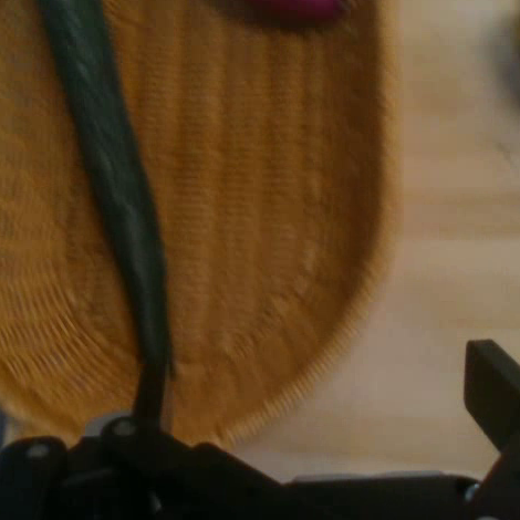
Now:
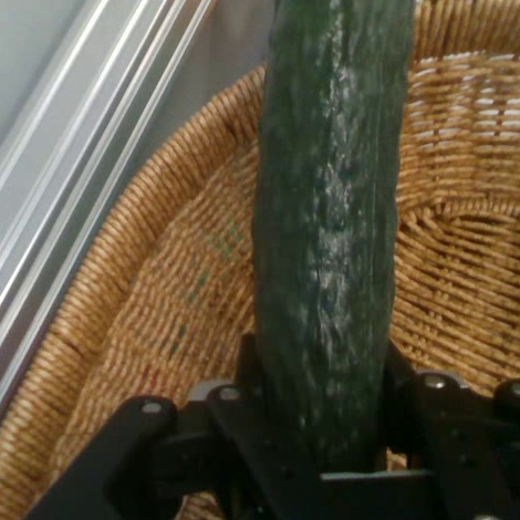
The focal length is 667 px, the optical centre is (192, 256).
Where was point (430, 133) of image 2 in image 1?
out of view
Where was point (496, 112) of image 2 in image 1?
out of view
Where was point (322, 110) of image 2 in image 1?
out of view
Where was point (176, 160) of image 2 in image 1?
out of view
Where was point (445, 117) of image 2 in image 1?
out of view
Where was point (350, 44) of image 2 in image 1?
out of view
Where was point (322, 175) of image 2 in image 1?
out of view
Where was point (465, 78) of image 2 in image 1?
out of view
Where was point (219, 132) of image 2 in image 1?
out of view
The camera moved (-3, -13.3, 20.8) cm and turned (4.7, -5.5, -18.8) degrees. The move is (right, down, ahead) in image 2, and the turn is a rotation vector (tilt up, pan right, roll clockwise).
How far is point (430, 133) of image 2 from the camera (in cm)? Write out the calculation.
In image 1: out of view, so can't triangulate
Estimated depth ≈ 26.3 cm
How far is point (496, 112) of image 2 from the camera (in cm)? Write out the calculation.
In image 1: out of view, so can't triangulate
Estimated depth ≈ 25.4 cm
